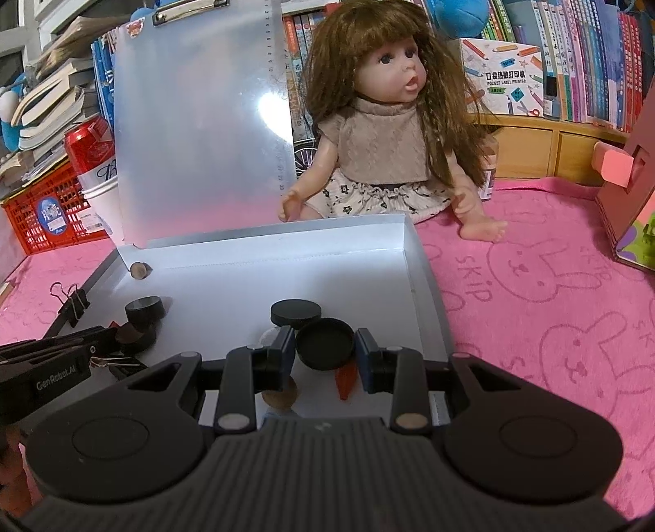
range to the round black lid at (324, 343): 15.9 cm
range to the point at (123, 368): 17.0 cm
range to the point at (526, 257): 22.8 cm
